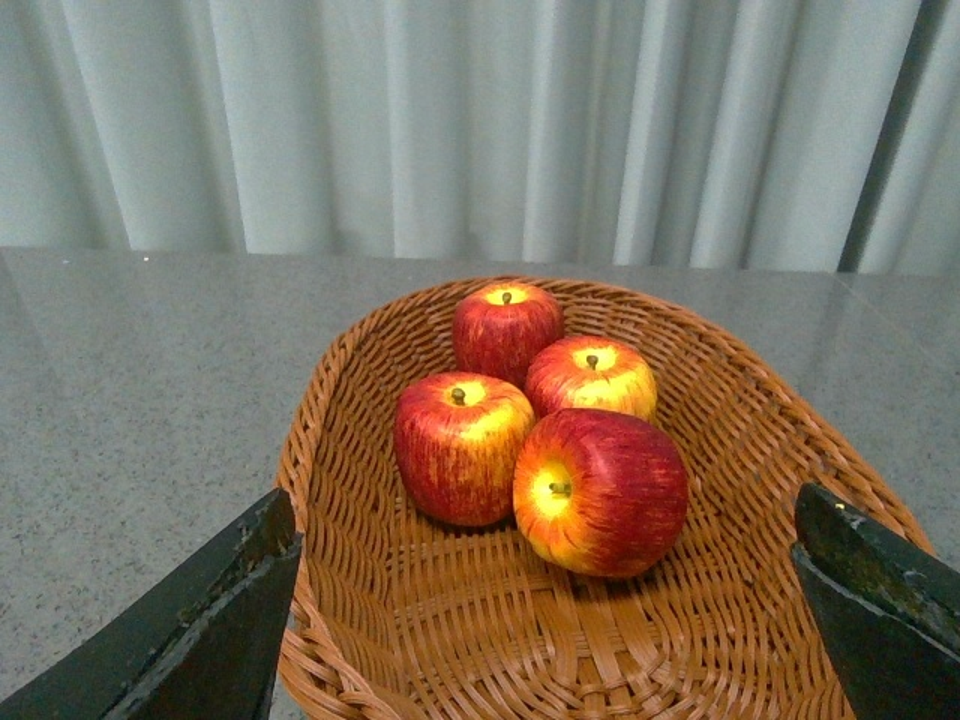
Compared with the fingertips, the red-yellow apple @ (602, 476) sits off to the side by 3.7 centimetres right.
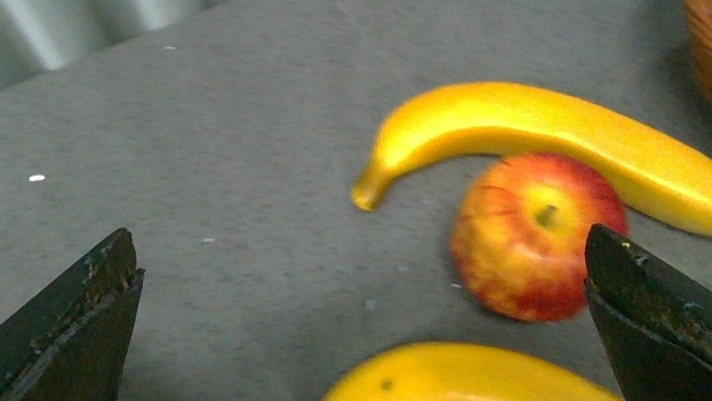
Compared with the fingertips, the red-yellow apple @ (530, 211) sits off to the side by 8.6 centimetres right.
